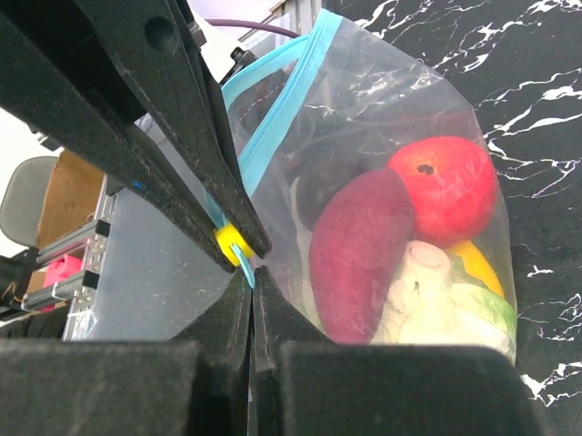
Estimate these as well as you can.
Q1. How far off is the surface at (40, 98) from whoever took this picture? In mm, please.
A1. About 93 mm.

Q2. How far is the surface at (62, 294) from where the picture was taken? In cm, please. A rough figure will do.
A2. About 75 cm.

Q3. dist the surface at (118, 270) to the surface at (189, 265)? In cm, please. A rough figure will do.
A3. About 20 cm.

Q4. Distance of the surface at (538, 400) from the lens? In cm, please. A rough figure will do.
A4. About 28 cm.

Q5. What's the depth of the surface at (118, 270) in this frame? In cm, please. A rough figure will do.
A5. About 68 cm.

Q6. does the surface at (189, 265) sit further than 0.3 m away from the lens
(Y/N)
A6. Y.

